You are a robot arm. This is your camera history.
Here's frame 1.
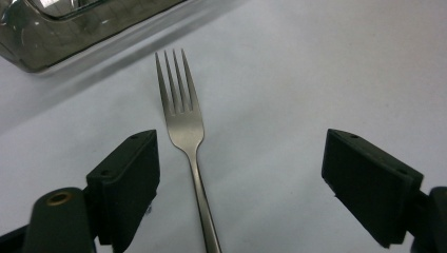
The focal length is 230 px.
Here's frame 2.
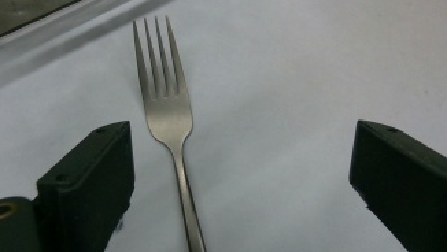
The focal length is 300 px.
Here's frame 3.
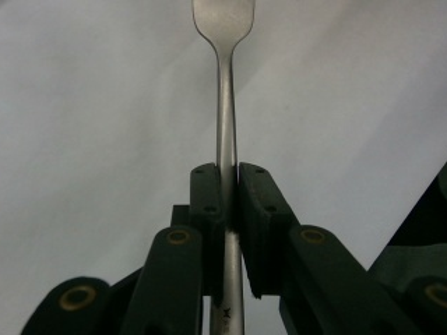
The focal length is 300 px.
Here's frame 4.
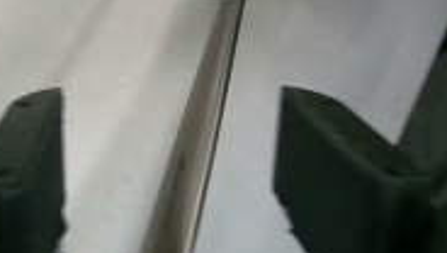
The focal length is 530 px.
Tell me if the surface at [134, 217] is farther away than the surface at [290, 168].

Yep.

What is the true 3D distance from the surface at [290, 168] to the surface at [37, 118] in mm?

49 millimeters.

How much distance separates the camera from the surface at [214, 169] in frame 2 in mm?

151 millimeters.

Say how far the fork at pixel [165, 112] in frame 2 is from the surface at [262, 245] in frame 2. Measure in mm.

81 millimeters.

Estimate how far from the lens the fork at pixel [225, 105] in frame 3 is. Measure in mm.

92 millimeters.

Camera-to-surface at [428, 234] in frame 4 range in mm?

77 millimeters.

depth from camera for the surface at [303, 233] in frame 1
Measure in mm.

142 millimeters.

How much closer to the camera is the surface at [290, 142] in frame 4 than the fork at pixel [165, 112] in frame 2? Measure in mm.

50 millimeters.

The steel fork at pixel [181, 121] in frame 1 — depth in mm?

152 millimeters.

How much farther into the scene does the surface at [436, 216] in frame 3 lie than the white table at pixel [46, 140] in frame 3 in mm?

106 millimeters.

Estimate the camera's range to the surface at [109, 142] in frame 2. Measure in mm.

82 millimeters.

